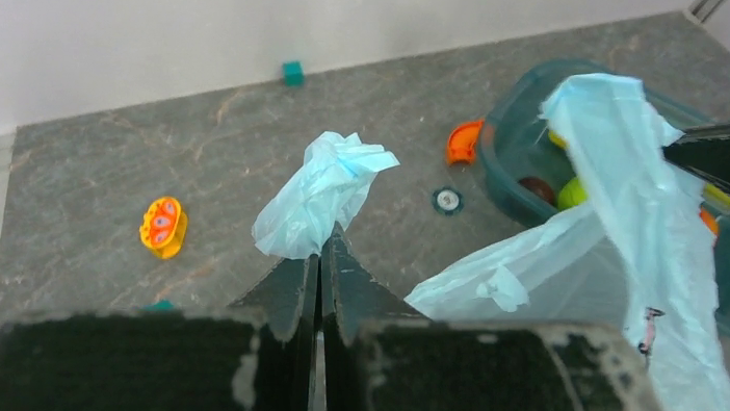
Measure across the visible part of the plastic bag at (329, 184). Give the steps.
Physical size: about 3.9 cm
Endpoints: (273, 254), (362, 144)
Size in the image = sqrt((362 - 273)^2 + (254 - 144)^2) = 141 px
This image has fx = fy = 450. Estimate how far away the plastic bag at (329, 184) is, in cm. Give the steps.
Depth = focal length * physical size / size in the image = 450 * 3.9 / 141 = 12.4 cm
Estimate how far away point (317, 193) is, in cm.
11.6
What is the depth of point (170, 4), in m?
0.538
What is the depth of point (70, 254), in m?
0.524
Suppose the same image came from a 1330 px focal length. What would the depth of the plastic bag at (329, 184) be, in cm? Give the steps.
Depth = focal length * physical size / size in the image = 1330 * 3.9 / 141 = 36.8 cm
